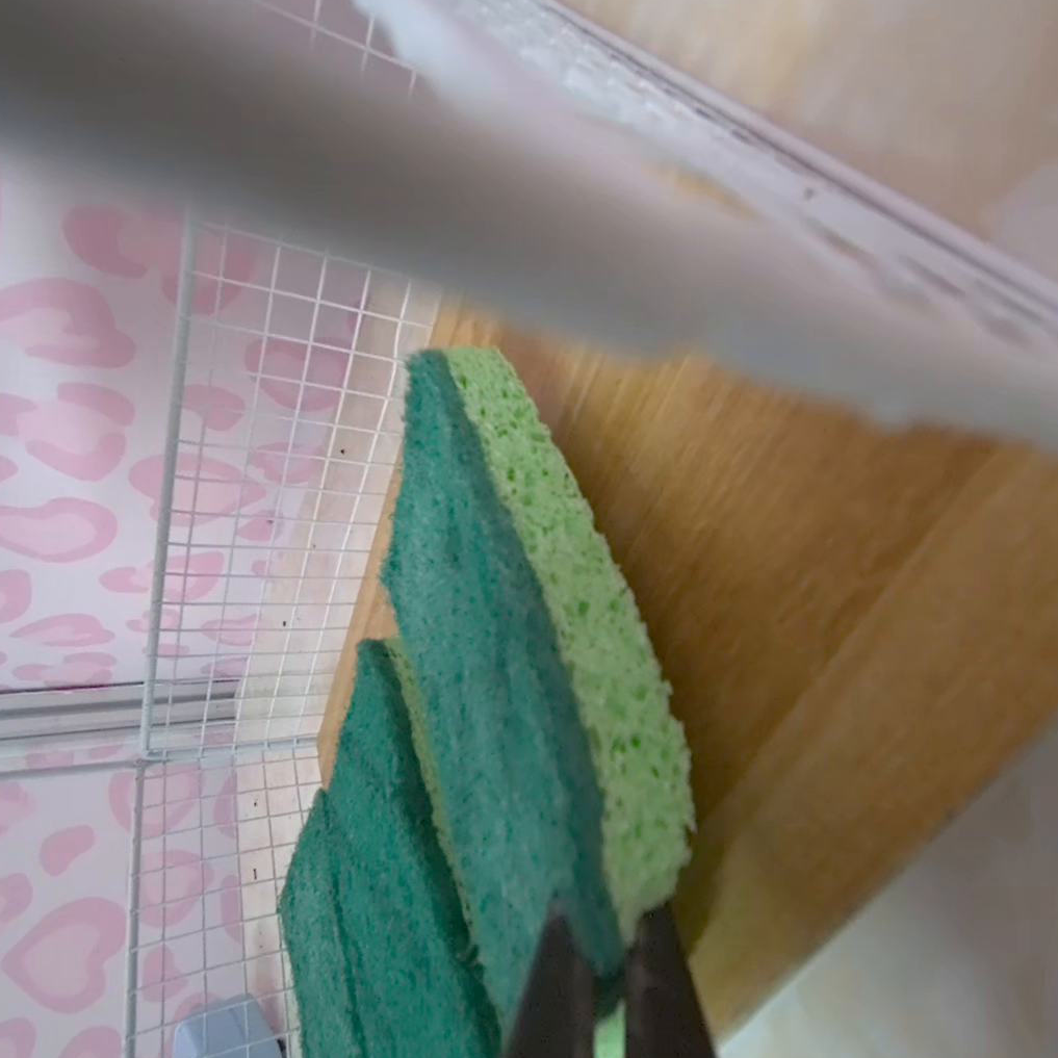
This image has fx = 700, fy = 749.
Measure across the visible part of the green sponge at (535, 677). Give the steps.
True size ≈ 10.5 cm
Edges: (448, 351), (615, 974)
Size in pixels = sqrt((615 - 448)^2 + (974 - 351)^2) = 645 px
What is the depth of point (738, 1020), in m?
0.117
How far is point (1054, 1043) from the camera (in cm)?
8.5
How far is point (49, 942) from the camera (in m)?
0.534
